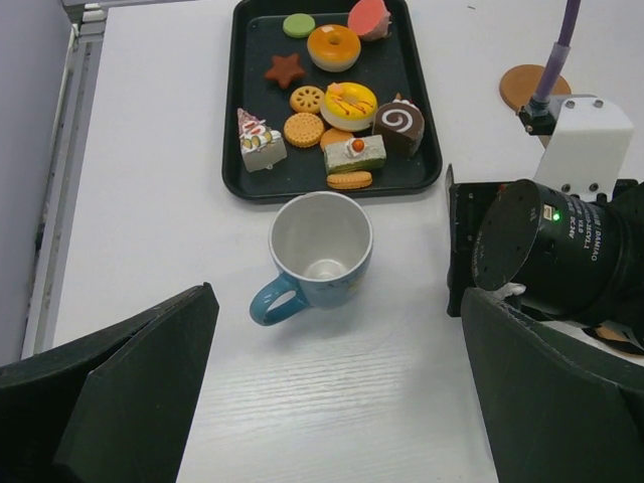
- For my depth test, please say which of the blue cup near <320, 252> and the chocolate swirl roll near <397, 119> is the farther object.
- the chocolate swirl roll
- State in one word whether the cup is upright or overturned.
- Upright
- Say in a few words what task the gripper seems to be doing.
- Reaching for a cup
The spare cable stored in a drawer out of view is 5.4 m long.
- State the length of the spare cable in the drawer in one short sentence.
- The spare cable is 5.4 m long.
- distance the cake slice near <259, 141> and the orange tart near <334, 46>
- about 18.3cm
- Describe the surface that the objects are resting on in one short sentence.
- The objects are resting on a smooth white tabletop.
